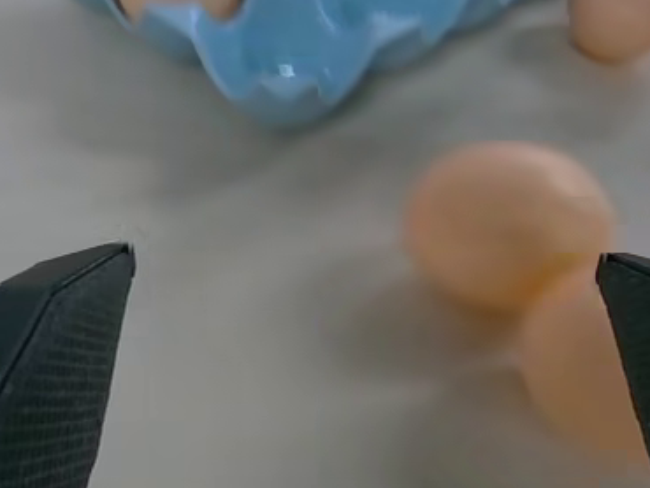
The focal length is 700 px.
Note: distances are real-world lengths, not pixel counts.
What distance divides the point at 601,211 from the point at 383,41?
0.265 feet

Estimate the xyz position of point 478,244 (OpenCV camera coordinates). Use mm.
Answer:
(32, 0, 147)

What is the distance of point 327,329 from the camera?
158mm

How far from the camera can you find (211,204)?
0.19m

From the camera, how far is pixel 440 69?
256 mm

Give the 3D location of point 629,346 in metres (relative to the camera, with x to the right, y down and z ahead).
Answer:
(0.042, 0.014, 0.095)

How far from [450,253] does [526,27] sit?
0.569ft

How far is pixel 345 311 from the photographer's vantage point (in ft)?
0.53

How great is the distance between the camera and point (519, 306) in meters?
0.15

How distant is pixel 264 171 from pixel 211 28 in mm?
43

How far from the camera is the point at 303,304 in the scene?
0.534 feet

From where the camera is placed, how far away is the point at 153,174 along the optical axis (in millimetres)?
197

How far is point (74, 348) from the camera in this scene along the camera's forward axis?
79mm

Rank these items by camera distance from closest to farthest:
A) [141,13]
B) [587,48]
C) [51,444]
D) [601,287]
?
[51,444], [601,287], [141,13], [587,48]

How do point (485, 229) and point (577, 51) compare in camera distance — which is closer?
point (485, 229)

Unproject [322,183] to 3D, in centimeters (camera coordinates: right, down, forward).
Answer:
(-0.1, -1.8, 20.1)

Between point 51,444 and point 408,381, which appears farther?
point 408,381

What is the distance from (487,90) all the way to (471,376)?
5.18 inches

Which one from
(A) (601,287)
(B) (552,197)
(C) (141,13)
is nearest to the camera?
(A) (601,287)

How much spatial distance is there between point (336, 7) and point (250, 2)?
0.03 metres

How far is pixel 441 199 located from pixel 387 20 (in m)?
0.07

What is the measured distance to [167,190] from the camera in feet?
0.63
